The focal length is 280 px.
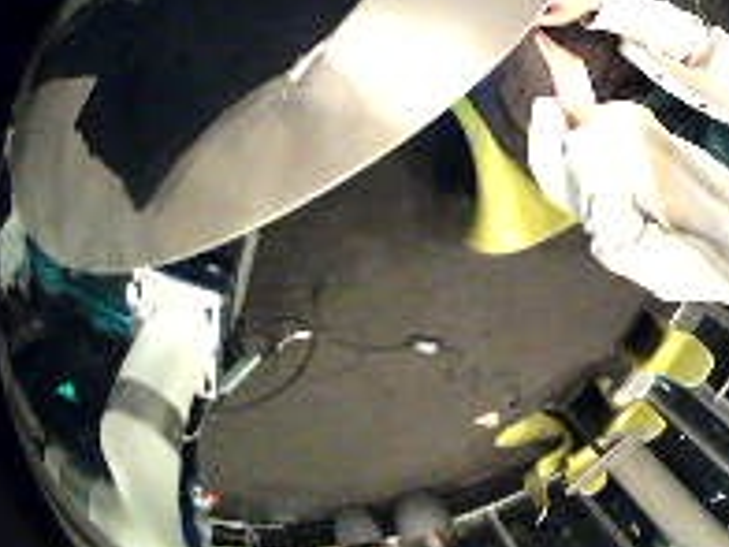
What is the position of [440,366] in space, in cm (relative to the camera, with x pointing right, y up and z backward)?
(38.4, -51.2, -146.0)

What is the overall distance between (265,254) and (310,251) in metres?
0.16

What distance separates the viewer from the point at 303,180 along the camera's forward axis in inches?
9.71

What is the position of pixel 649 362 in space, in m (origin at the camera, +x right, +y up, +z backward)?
(2.164, -0.807, -1.383)

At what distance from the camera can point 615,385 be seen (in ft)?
7.03

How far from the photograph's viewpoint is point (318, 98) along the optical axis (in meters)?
0.21

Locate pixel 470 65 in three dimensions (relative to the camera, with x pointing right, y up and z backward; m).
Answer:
(0.077, 0.189, -0.201)

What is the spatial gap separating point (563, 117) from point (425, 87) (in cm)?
30.2

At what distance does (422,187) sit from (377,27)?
83.0 centimetres

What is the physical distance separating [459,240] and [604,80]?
0.82 metres

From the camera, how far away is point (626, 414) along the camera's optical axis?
5.470ft

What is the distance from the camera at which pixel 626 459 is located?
182.1 cm

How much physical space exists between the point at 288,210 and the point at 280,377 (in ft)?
4.21

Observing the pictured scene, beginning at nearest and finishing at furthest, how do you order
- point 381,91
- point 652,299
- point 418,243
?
1. point 381,91
2. point 418,243
3. point 652,299

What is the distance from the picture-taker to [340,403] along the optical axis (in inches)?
59.01

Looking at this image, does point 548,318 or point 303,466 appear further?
point 303,466

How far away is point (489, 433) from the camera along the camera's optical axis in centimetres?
195.4

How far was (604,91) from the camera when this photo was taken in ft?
1.09

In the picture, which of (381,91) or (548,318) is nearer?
(381,91)

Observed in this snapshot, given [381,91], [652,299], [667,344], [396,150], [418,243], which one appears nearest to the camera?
[381,91]

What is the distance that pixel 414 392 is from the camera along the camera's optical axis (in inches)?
60.53

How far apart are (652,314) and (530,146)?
8.097 feet
